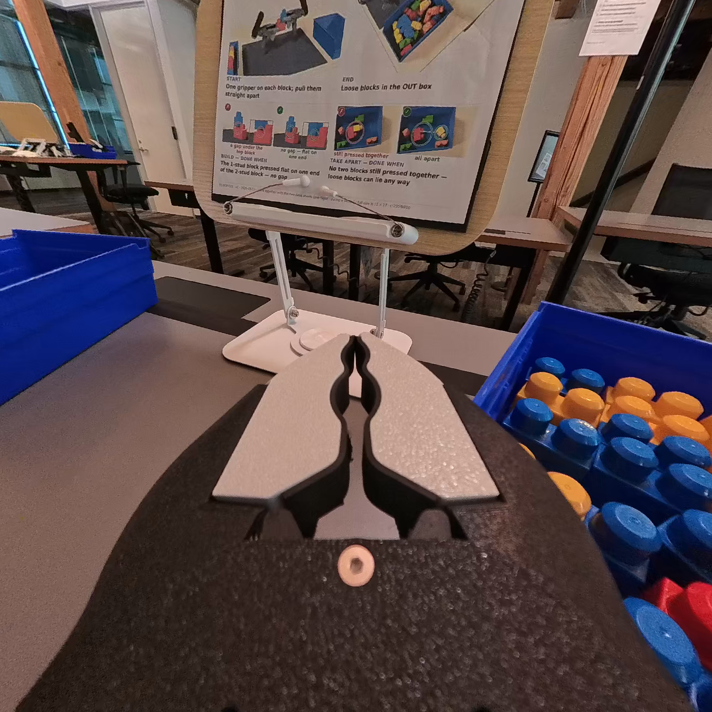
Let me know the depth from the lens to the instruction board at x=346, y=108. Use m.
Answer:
0.276 m
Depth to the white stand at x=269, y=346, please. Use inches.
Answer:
15.7 in
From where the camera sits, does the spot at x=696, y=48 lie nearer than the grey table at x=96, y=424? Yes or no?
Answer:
No
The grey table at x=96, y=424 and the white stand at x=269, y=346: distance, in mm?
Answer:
191 mm
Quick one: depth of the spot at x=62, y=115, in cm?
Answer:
314.3 cm
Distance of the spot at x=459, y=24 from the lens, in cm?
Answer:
23.5 cm
